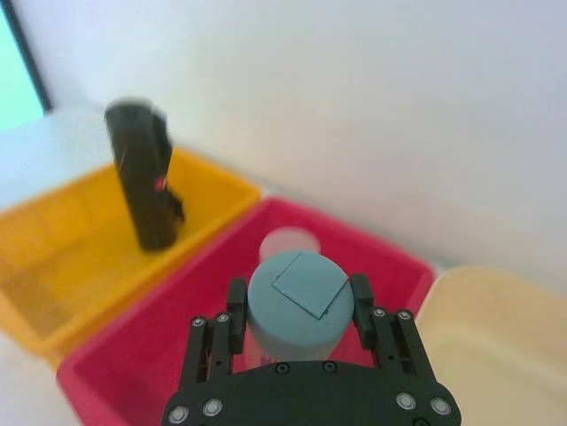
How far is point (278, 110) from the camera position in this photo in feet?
1.423

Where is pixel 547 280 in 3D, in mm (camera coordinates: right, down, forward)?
(261, 67, 342)

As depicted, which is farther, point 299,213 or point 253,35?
point 253,35

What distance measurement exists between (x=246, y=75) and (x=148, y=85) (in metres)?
0.218

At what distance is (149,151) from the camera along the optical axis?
31.2 cm

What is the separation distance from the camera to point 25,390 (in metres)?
0.276

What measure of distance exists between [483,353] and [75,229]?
43.8 cm

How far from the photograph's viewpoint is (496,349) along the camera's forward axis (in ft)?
1.030

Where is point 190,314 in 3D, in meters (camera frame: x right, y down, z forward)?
(-0.085, 0.092, 0.313)

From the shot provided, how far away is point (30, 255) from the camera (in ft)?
1.187

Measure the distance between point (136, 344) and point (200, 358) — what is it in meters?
0.168

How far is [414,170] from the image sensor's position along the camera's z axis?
0.370 meters

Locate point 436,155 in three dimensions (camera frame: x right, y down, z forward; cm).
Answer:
(15.1, -5.7, 34.6)

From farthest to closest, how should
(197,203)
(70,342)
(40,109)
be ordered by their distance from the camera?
(40,109) → (197,203) → (70,342)

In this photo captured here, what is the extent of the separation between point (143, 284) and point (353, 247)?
18.6 centimetres

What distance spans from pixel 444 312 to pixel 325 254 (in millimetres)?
122

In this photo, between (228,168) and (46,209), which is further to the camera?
(228,168)

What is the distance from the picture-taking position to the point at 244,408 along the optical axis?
98mm

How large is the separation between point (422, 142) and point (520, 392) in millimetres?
237

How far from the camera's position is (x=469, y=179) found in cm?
33.9

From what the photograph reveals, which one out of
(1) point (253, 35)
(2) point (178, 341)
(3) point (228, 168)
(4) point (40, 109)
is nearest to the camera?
(2) point (178, 341)

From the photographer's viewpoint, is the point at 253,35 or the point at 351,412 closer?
the point at 351,412

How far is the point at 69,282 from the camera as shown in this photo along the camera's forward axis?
1.163 feet
